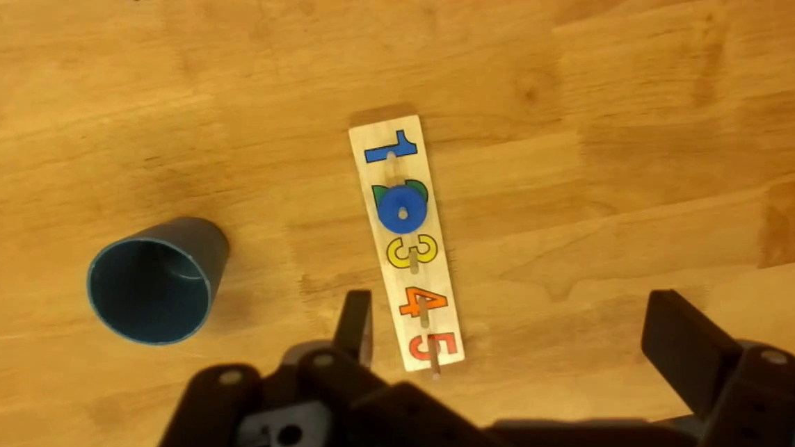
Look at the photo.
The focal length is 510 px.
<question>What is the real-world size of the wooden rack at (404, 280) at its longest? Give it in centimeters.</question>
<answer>around 20.5 centimeters</answer>
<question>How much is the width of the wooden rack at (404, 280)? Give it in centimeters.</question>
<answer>5.3 centimeters</answer>
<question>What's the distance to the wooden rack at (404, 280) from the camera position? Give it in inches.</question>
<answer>Depth: 16.2 inches.</answer>
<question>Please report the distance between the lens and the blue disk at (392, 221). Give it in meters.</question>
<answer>Approximately 0.384 meters.</answer>
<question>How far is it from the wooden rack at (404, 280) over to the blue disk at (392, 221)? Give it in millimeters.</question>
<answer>approx 54 millimeters</answer>
